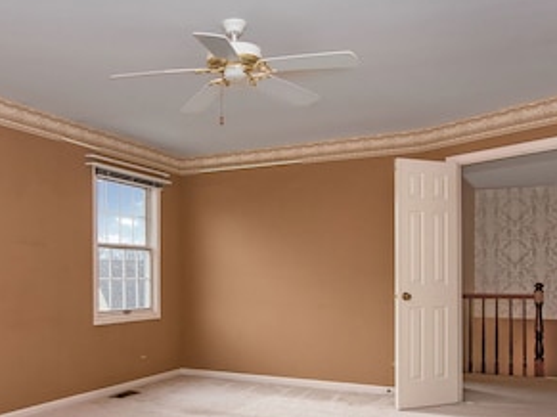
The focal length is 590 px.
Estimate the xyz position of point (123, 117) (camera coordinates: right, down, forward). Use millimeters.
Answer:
(-1353, -772, 5144)

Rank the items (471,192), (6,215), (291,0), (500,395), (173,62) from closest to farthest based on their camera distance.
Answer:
1. (291,0)
2. (173,62)
3. (6,215)
4. (500,395)
5. (471,192)

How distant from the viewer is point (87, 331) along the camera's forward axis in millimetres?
5314

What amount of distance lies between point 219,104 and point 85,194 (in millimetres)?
1618

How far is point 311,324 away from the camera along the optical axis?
6.14 m

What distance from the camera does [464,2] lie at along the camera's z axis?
321 cm

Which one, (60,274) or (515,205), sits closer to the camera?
(60,274)

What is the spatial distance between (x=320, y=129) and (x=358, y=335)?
2.06 meters

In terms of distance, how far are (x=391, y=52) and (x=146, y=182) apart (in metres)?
3.24

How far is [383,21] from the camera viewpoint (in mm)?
3403

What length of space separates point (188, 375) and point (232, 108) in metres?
3.19

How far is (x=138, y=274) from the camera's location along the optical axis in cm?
623

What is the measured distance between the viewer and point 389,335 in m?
5.79

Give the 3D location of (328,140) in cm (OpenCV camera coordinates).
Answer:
(48, -66, 616)

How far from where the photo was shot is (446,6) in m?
3.25

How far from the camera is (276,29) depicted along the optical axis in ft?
11.2

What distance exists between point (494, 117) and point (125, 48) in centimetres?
323

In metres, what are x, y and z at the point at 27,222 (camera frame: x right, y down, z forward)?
(-2.09, 0.12, 4.79)

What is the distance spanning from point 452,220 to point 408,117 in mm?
1015

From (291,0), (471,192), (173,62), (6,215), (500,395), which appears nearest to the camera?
(291,0)

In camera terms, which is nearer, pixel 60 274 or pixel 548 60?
pixel 548 60

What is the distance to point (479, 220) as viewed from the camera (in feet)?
29.4

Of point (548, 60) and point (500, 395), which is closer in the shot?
point (548, 60)
